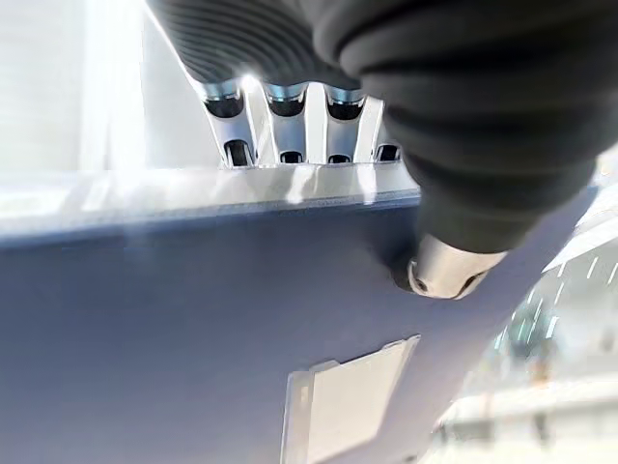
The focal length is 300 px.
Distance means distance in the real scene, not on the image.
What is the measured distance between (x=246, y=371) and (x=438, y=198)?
3.69 inches

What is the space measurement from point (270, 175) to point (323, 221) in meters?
0.02

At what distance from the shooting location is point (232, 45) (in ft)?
0.25

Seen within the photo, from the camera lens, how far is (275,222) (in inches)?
3.37

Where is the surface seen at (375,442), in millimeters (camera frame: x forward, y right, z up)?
(227, 44, -144)

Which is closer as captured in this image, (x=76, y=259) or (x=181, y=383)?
(x=76, y=259)

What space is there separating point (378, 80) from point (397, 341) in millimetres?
131

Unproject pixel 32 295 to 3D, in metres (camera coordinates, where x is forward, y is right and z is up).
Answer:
(0.073, -0.068, -0.011)

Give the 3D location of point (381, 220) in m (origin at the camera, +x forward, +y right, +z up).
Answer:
(0.102, 0.022, 0.009)

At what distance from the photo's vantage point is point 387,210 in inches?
3.96

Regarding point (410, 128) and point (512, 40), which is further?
point (410, 128)

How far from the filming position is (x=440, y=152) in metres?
0.06

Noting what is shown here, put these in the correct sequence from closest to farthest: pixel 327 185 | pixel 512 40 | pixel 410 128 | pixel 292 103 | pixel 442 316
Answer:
pixel 512 40 < pixel 410 128 < pixel 327 185 < pixel 292 103 < pixel 442 316

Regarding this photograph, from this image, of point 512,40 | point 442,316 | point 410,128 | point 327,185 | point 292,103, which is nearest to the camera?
point 512,40

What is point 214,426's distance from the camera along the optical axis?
0.13m

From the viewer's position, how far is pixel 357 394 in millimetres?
168

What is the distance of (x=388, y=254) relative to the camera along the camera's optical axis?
4.46 inches

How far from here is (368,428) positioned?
203 mm

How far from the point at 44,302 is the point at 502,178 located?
111 millimetres

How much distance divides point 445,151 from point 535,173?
2.0 centimetres

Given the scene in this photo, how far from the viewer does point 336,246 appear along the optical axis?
0.10 m

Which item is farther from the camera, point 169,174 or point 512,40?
point 169,174

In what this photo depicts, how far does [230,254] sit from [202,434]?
9.4cm
